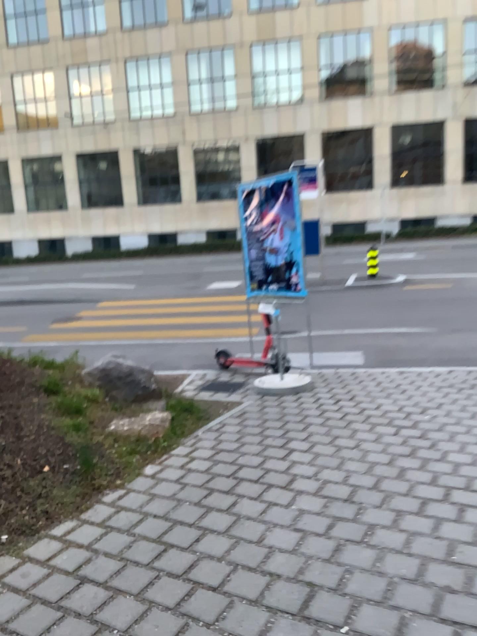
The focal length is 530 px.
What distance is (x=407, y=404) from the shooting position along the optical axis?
4.78m

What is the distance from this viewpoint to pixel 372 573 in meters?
2.41

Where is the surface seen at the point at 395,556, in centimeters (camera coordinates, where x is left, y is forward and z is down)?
(-74, 252, 116)

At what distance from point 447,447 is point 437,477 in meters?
0.52

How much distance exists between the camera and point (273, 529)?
2.82 m

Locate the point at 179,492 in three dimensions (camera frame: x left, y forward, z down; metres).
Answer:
(0.36, 3.28, 1.11)

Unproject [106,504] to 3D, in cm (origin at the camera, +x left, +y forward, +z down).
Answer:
(77, 316, 115)

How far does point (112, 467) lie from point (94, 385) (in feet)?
4.27

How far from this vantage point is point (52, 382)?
4520mm

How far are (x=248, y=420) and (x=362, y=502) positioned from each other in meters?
1.68

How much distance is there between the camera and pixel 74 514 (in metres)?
3.06

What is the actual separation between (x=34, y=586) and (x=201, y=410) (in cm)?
254

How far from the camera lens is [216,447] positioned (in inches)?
156

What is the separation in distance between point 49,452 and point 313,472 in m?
1.75

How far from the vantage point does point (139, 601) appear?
232 centimetres

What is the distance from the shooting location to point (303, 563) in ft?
8.26

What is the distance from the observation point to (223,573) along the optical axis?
248 centimetres
